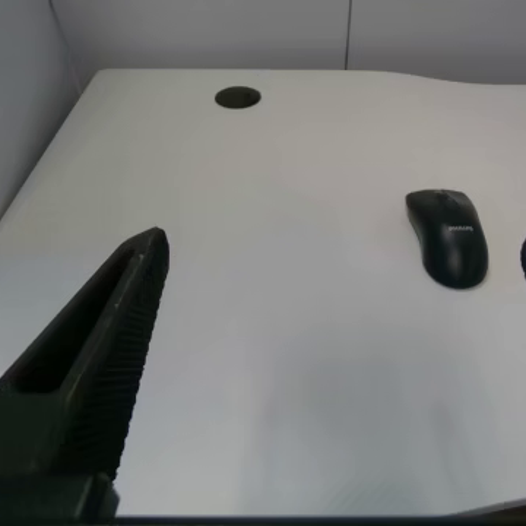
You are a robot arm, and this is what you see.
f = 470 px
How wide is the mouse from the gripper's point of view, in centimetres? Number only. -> 5.1
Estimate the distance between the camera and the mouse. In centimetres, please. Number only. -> 41.0
